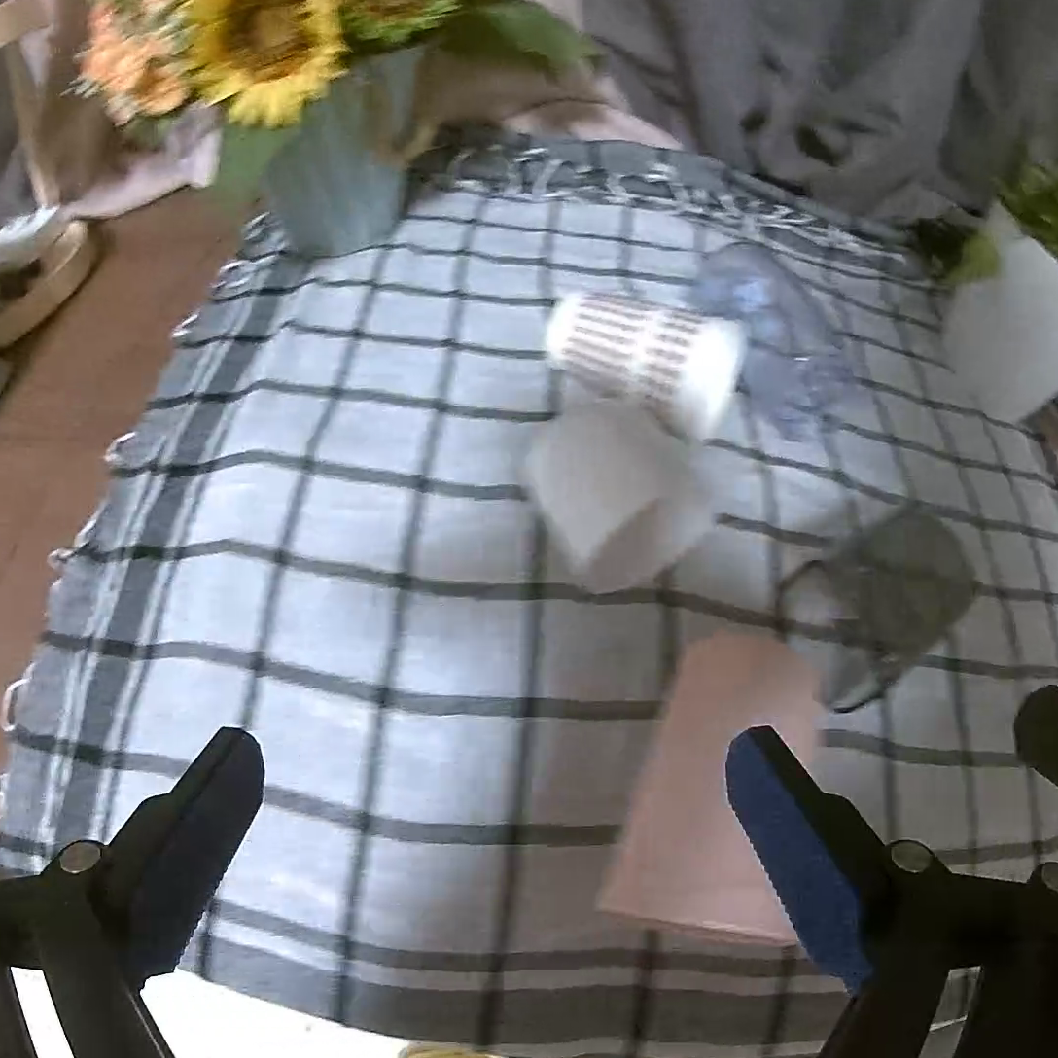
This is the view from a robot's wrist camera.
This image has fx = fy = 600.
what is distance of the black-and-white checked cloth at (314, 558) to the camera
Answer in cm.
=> 27.3 cm.
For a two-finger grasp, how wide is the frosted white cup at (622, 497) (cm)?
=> 7.0 cm.
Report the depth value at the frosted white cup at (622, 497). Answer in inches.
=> 8.7 in.
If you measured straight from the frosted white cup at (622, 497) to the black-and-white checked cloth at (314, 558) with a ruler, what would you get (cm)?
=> 14.5 cm.
